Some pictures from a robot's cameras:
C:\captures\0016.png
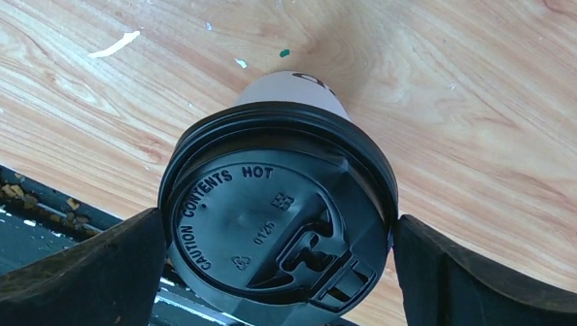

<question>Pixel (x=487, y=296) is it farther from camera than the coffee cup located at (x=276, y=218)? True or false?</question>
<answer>False.</answer>
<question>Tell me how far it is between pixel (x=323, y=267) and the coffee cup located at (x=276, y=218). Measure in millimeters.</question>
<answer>25</answer>
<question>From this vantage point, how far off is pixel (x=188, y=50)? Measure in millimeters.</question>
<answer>236</answer>
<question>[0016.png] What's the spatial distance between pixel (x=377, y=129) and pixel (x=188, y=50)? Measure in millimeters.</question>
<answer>119</answer>
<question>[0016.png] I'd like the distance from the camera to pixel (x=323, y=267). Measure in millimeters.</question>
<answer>143</answer>
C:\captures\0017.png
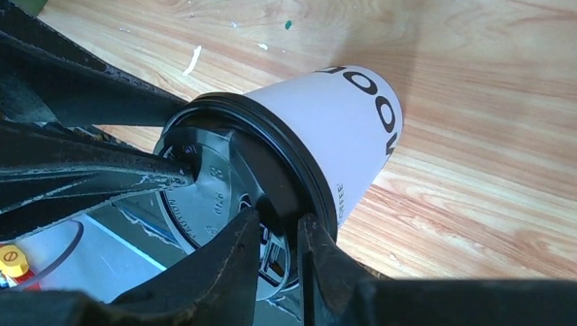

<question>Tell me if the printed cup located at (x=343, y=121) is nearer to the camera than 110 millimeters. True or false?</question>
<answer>False.</answer>
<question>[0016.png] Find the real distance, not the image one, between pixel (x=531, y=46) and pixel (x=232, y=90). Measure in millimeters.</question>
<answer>170</answer>
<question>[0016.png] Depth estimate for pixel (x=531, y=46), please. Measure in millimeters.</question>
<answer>229</answer>
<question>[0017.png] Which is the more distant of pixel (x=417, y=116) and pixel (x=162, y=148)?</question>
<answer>pixel (x=417, y=116)</answer>
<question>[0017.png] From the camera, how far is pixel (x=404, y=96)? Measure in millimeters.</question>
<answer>227</answer>
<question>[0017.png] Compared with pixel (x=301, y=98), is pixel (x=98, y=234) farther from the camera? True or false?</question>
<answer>True.</answer>
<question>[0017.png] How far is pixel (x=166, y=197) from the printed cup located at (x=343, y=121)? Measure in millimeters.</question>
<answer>84</answer>
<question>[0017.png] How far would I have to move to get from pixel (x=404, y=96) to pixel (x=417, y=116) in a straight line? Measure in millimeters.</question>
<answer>13</answer>
